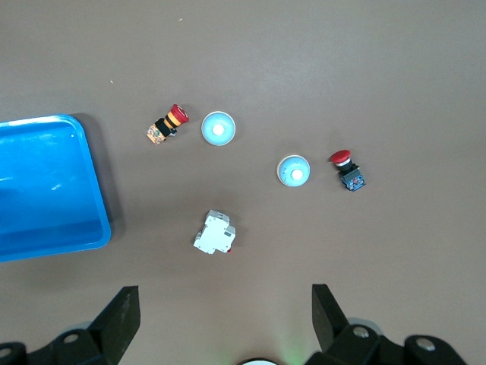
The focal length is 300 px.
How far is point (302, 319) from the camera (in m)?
0.678
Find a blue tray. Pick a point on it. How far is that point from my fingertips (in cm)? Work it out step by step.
Where the fingertips would meet: pixel (225, 290), depth ~ 16.4 cm
Blue tray: pixel (53, 213), depth ~ 59.1 cm
Forward = object depth - fingertip depth = 59.1 - 16.4 = 42.7 cm
Right of the fingertips ~ -37.7 cm
Down from the fingertips ~ 0.0 cm
Straight-line distance = sqrt(forward**2 + right**2 + down**2) = sqrt(42.7**2 + (-37.7)**2 + 0.0**2) = 57.0 cm
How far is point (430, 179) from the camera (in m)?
0.600
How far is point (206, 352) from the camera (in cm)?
69.3
